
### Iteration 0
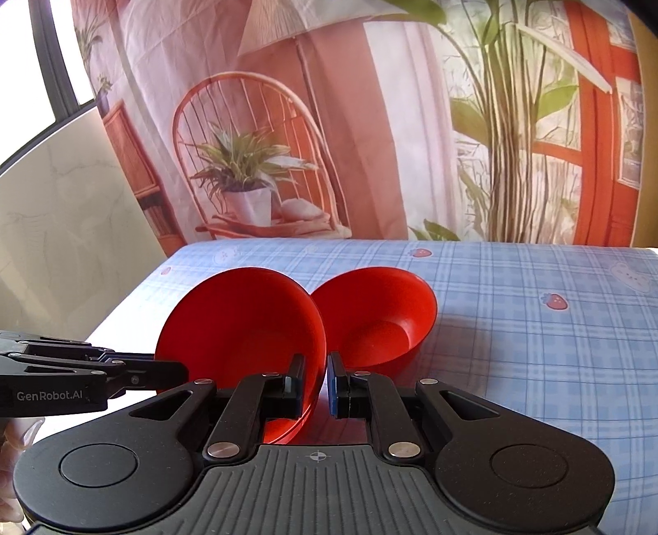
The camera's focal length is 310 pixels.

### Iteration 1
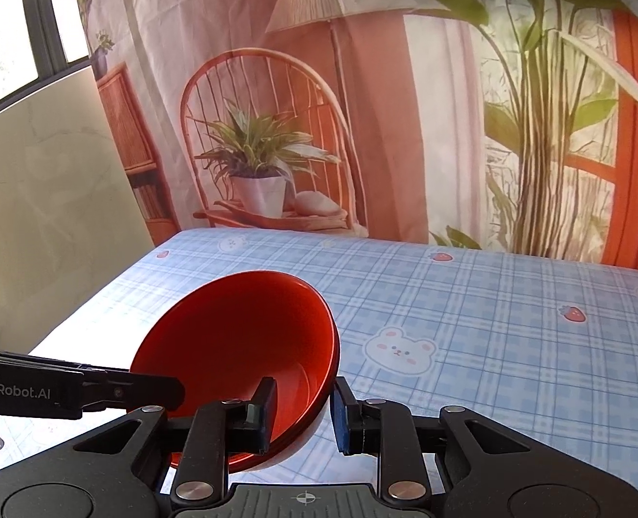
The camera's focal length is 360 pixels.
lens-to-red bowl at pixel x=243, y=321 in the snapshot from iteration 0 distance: 20 cm.
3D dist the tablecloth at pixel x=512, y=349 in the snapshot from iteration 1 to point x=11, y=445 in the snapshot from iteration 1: 56 cm.
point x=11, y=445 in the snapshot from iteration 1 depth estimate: 27 cm.
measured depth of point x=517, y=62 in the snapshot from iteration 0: 24 cm.
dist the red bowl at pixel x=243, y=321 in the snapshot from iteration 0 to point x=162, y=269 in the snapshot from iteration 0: 46 cm.
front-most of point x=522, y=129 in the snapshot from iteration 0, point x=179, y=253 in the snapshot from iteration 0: Point x=522, y=129 in the snapshot from iteration 0.
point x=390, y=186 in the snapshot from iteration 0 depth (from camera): 47 cm.
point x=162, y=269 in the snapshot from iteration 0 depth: 57 cm.
